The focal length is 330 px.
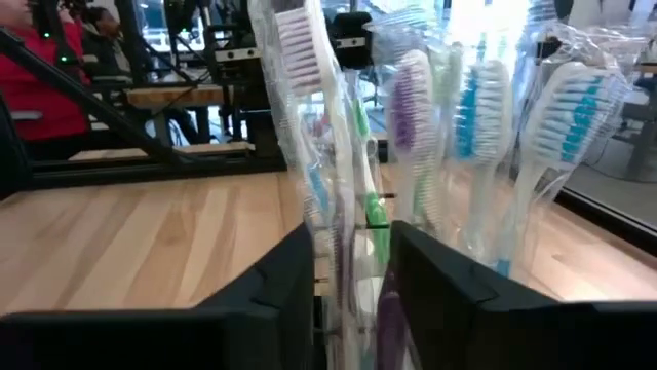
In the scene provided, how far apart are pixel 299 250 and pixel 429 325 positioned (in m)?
0.035

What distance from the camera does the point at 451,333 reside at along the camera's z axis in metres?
0.068

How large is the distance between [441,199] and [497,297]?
0.160 ft

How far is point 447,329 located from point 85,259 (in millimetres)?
375

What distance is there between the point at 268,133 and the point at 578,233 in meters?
0.419

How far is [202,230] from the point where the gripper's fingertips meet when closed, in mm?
310

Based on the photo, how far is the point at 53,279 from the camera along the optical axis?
0.303m

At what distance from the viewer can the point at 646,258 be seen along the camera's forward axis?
1.052 feet

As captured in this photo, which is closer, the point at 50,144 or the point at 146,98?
the point at 146,98

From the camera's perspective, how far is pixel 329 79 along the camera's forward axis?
10.4cm

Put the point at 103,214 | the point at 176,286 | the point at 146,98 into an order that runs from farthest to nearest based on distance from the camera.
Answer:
1. the point at 146,98
2. the point at 103,214
3. the point at 176,286

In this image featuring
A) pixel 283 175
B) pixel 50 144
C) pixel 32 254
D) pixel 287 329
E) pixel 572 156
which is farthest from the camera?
pixel 50 144

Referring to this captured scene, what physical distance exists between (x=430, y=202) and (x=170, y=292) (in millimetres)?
261

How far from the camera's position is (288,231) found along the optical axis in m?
0.376

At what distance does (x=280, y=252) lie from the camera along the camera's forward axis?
3.19 inches

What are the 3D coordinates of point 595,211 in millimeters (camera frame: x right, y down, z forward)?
(310, 34, 380)

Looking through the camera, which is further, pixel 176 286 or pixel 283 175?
pixel 283 175

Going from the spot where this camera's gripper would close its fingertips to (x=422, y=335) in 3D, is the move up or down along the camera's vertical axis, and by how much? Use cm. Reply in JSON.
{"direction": "down", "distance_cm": 2.0}

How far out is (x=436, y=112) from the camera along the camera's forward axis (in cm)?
10.0

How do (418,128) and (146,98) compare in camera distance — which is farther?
(146,98)

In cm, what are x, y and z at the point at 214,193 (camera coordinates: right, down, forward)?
(-15.7, 1.7, 46.6)

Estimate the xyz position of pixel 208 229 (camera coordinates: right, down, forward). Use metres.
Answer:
(-0.134, 0.054, 0.380)

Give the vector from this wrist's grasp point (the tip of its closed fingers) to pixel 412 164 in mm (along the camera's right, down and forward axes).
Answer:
(16, -24, -6)

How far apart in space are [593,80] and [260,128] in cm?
46.4

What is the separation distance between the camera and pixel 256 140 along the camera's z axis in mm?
522

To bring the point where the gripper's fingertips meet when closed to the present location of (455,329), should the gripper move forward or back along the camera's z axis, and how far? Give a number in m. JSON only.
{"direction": "back", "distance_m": 0.043}

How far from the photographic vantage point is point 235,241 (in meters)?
0.360
